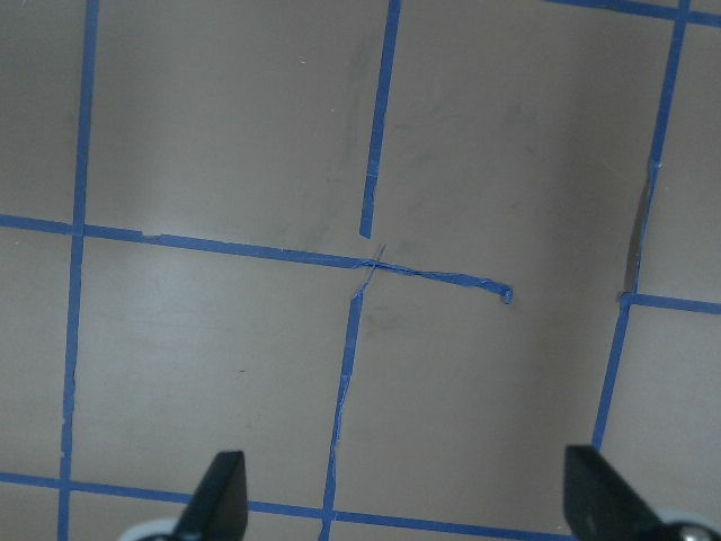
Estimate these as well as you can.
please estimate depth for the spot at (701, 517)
49.7 cm
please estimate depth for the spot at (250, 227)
45.0 cm
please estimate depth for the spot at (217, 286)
45.7 cm
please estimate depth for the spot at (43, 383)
46.9 cm
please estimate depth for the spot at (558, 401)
47.7 cm
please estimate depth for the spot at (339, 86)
43.3 cm
